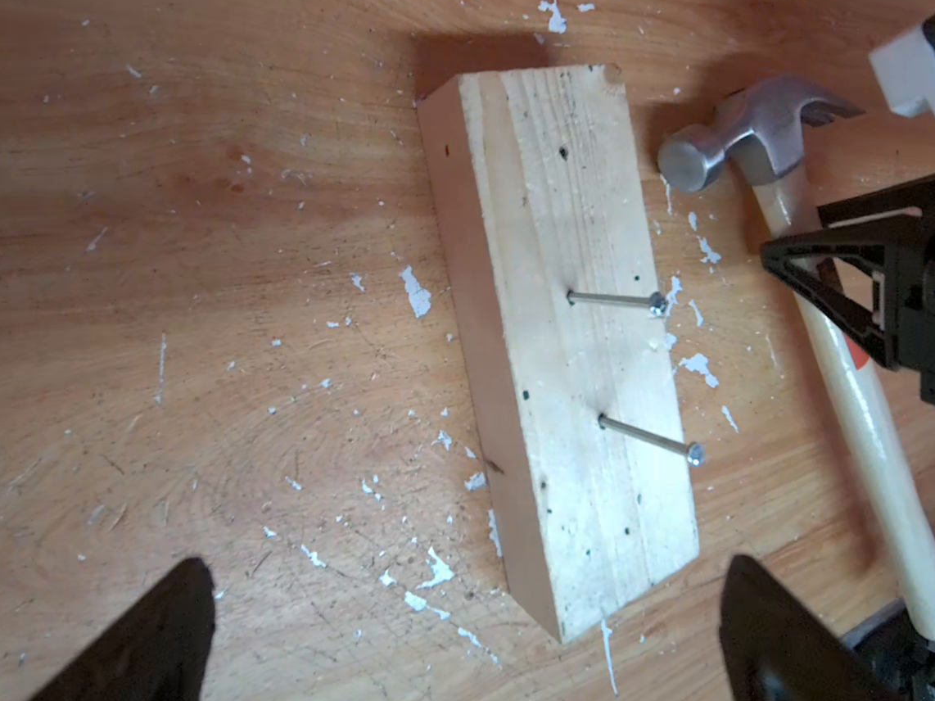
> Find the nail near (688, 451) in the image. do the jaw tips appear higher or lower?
lower
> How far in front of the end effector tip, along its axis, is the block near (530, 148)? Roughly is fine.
14 centimeters
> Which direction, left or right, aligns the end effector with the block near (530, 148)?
right
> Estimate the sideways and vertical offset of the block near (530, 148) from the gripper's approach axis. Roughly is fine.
2 centimeters to the right, 3 centimeters up
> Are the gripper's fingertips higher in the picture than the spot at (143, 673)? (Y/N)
Y
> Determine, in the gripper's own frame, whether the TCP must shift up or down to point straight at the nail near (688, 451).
down
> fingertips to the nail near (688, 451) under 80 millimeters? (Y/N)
N
